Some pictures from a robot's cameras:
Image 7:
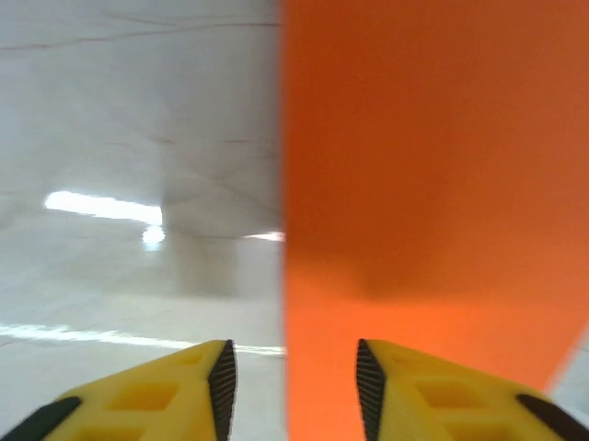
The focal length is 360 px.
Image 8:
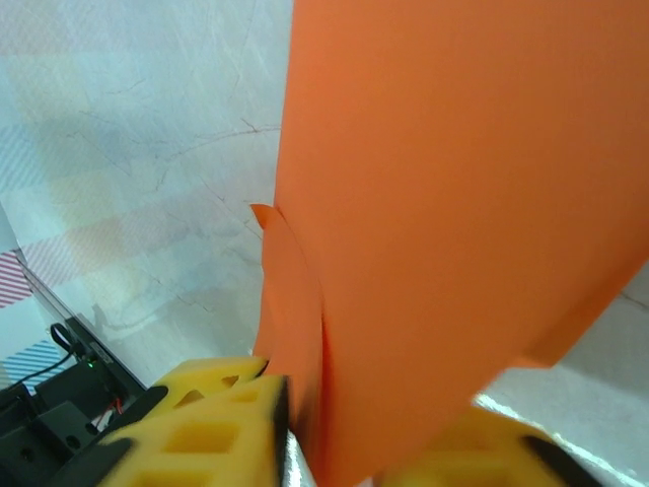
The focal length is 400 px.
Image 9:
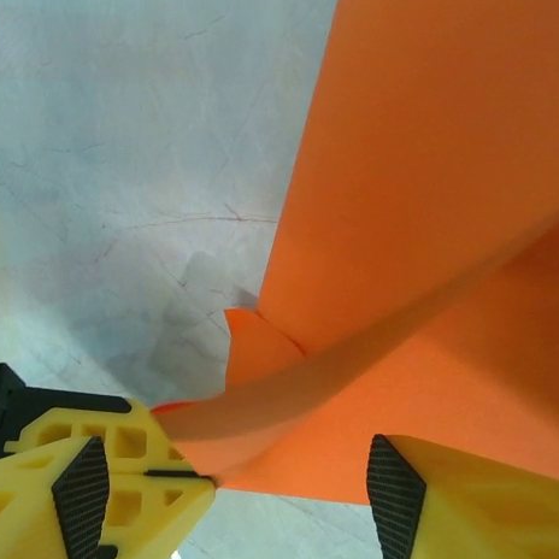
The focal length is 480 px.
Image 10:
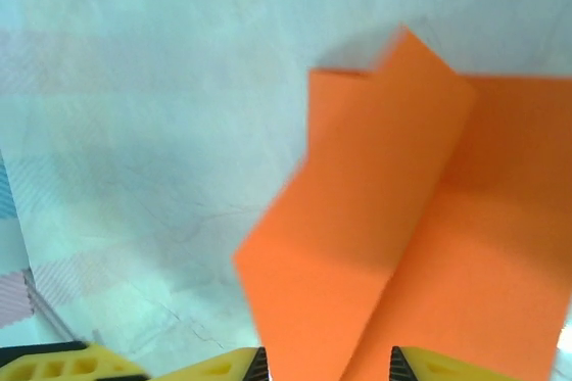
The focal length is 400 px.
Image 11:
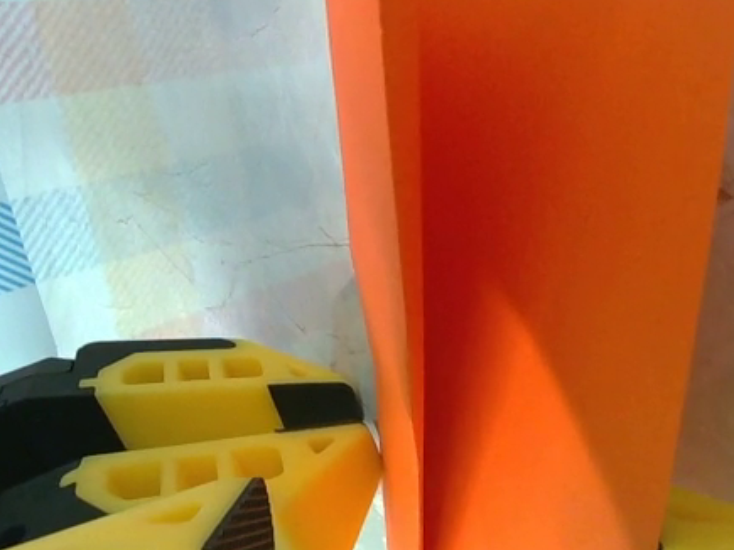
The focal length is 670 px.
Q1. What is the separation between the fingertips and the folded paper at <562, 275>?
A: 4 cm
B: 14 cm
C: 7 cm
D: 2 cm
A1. A

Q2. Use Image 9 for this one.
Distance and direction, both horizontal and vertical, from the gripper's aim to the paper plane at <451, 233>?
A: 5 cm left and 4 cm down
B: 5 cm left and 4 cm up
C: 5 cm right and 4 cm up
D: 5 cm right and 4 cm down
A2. C

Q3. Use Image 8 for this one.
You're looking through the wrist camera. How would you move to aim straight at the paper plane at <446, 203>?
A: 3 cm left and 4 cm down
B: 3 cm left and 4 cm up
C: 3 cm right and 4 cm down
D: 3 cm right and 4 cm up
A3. D

